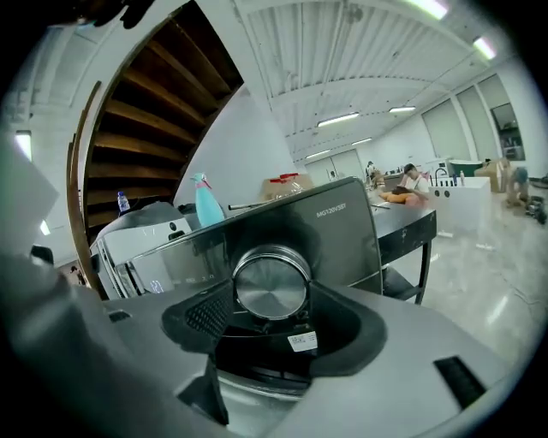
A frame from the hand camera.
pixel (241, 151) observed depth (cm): 155
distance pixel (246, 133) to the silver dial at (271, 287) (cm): 187
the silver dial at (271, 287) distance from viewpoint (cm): 9
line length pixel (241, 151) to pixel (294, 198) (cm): 173
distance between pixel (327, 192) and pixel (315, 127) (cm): 469
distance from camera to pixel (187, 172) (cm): 158
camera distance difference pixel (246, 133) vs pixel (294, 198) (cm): 141
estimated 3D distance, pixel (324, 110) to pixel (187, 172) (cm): 354
